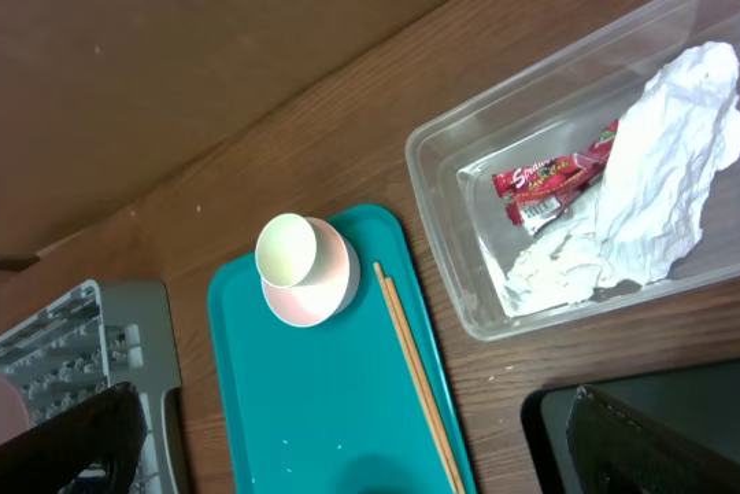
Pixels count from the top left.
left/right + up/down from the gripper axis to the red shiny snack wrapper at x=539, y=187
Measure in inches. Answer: 6.2 in to the right, then 1.6 in down
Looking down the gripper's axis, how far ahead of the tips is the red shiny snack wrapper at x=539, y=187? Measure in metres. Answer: about 0.295 m
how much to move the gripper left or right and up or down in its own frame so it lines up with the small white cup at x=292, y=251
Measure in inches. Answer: 2.6 in to the left, then 4.9 in down
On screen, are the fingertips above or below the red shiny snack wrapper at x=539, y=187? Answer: below
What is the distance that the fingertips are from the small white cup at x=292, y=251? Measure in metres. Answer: about 0.367 m
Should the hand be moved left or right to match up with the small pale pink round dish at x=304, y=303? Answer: left
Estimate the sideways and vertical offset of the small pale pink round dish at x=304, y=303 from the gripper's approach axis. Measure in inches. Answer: 2.2 in to the left, then 7.5 in down
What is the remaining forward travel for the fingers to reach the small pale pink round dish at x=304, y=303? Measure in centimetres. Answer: about 34.4 cm
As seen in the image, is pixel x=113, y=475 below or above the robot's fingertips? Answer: below
